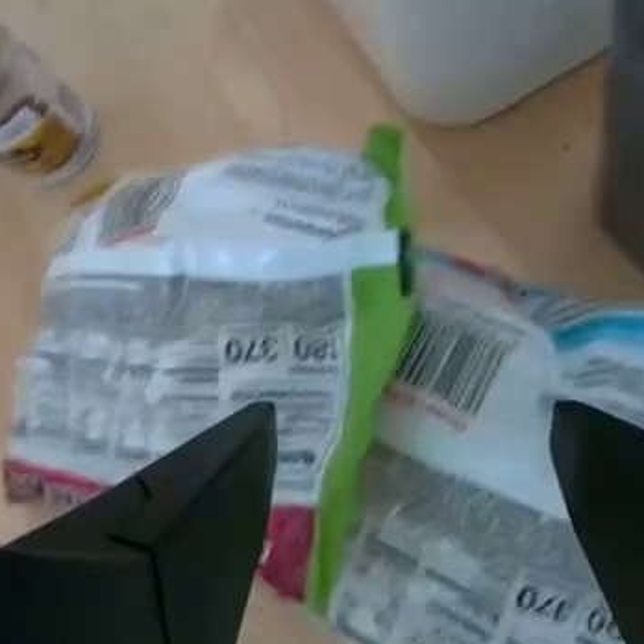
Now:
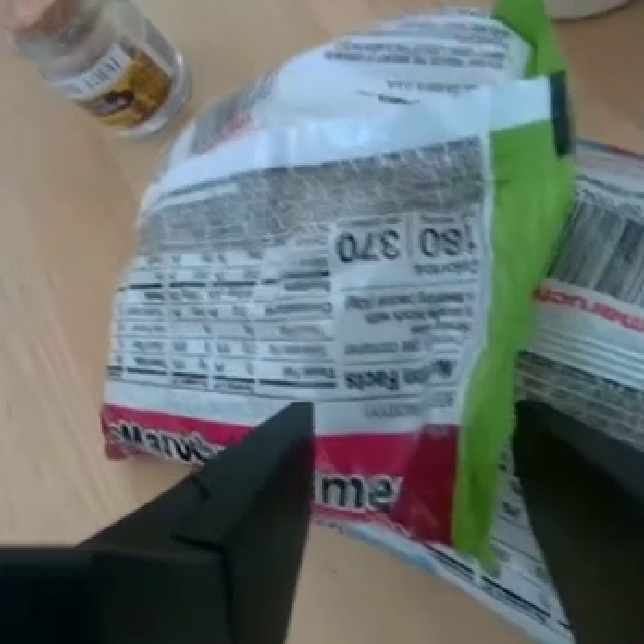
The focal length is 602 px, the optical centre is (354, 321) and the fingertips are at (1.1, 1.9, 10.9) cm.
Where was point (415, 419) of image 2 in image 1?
[283, 497]
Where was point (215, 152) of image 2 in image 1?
[123, 250]
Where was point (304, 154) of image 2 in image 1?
[201, 271]
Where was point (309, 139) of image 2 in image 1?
[206, 259]
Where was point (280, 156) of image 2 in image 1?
[180, 268]
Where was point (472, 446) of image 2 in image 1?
[325, 526]
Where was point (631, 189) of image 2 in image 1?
[467, 307]
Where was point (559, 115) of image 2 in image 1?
[404, 263]
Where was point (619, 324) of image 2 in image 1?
[446, 422]
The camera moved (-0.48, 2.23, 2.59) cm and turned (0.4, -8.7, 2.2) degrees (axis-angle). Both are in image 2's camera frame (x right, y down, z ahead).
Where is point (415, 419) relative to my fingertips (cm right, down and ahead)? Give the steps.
Match in image 1: (283, 497)
Lens distortion: small
Without the rotation = (283, 497) rotated by (-0.4, 8.7, -2.2) degrees = (382, 501)
Parallax in y = 501 - 419 = 82 px
Pixels from centre = 501 - 321 = 180 px
Depth = (focal length * move down - pixels from centre * move ahead) / parallax = (602 * 2.23 - 180 * 2.59) / 82 = (1342.46 - 466.2) / 82 = 876.26 / 82 = 10.7 cm
Right of the camera = (x - centre x) * depth / focal length = (415 - 354) * 10.7 / 602 = 1.1 cm
Down from the camera = (y - centre y) * depth / focal length = (419 - 321) * 10.7 / 602 = 1.7 cm
From the fingertips = (right, down, depth) - fingertips = (1.1, 1.7, 10.7) - (1.1, 1.9, 10.9) = (0.0, -0.2, -0.2) cm
Between the fingers? yes
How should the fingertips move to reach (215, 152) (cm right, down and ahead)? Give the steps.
Match in image 1: (123, 250)
Lens distortion: small
Without the rotation = (123, 250) rotated by (-0.4, 8.7, -2.2) degrees = (221, 264)
Parallax in y = 264 - 152 = 112 px
Pixels from centre = 264 - 321 = -57 px
Depth = (focal length * move down - pixels from centre * move ahead) / parallax = (602 * 2.23 - (-57) * 2.59) / 112 = (1342.46 - (-147.63)) / 112 = 1490.09 / 112 = 13.3 cm
Right of the camera = (x - centre x) * depth / focal length = (215 - 354) * 13.3 / 602 = -3.1 cm
Down from the camera = (y - centre y) * depth / focal length = (152 - 321) * 13.3 / 602 = -3.7 cm
From the fingertips = (right, down, depth) - fingertips = (-3.1, -3.7, 13.3) - (1.1, 1.9, 10.9) = (-4.2, -5.6, 2.4) cm
Between the fingers? no
